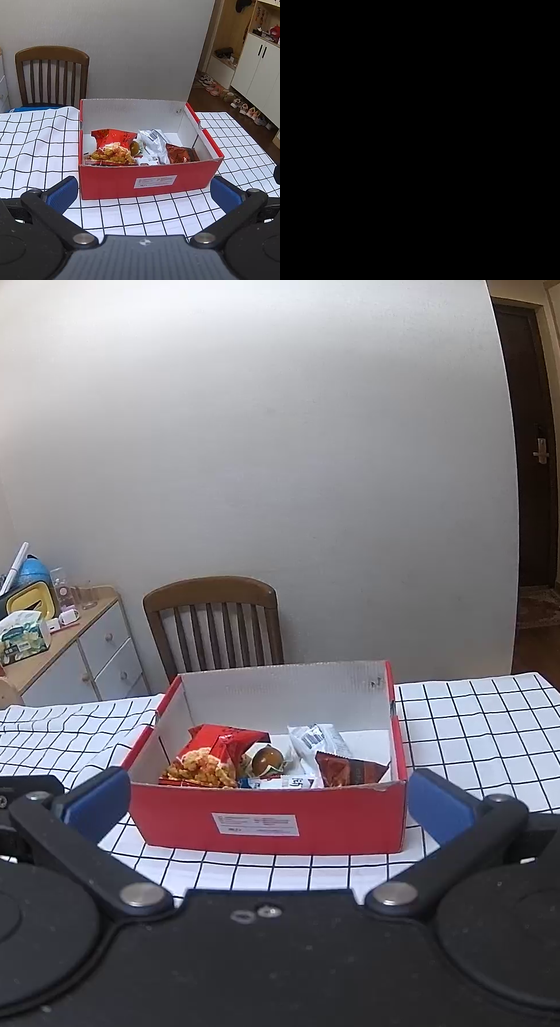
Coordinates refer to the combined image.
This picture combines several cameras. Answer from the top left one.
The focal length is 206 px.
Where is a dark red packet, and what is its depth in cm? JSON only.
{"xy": [180, 155], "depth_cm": 44.5}
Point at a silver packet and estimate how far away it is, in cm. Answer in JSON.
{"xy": [154, 141], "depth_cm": 50.8}
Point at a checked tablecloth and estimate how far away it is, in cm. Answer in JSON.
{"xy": [9, 154], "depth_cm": 42.1}
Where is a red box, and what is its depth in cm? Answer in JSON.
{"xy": [147, 181], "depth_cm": 37.4}
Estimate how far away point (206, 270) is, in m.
0.04
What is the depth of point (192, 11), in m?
1.12
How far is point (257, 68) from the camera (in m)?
2.16
